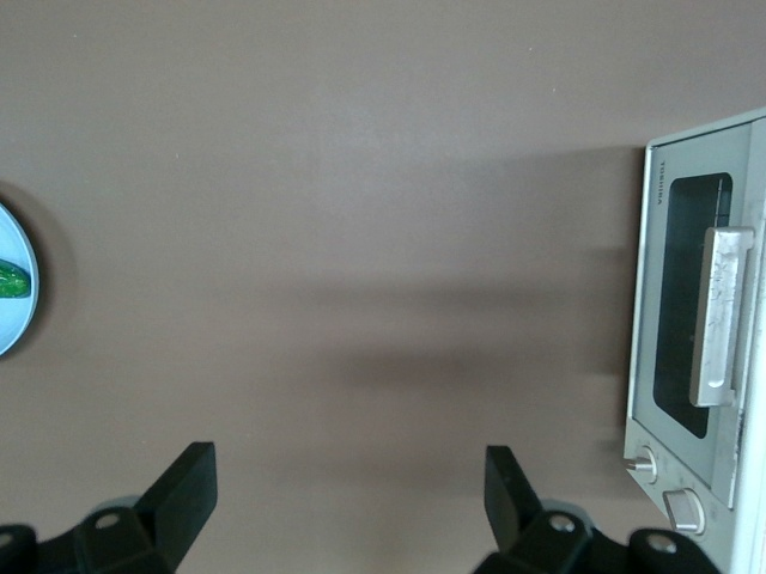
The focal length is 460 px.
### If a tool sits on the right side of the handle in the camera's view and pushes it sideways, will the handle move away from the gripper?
no

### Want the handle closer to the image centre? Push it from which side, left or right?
right

